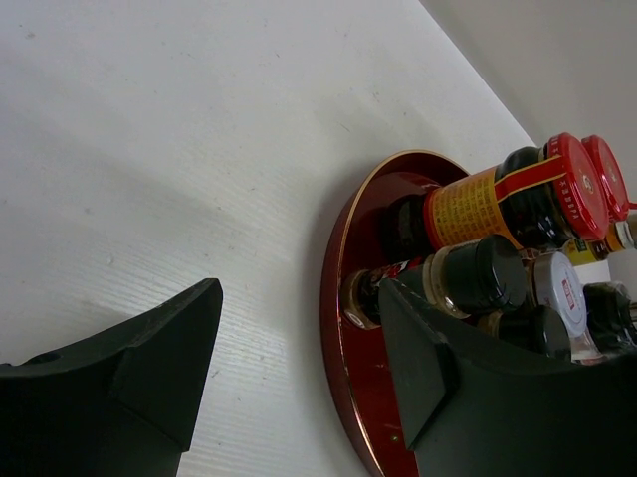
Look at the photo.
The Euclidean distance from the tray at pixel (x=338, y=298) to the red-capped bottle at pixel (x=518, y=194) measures 11.9 centimetres.
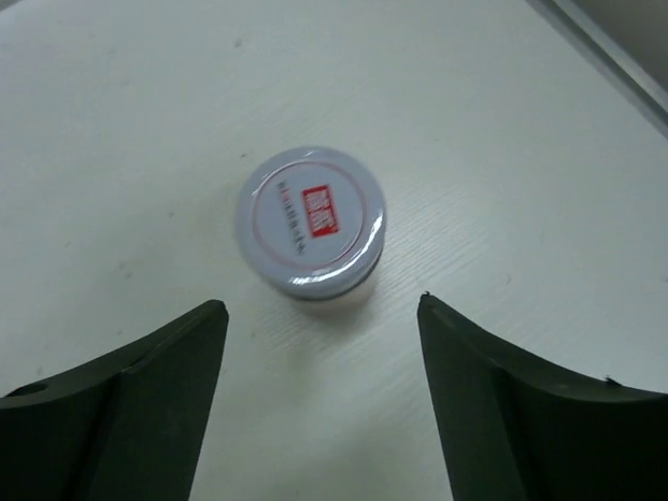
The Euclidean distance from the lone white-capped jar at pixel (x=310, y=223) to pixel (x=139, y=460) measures 10.4 centimetres.
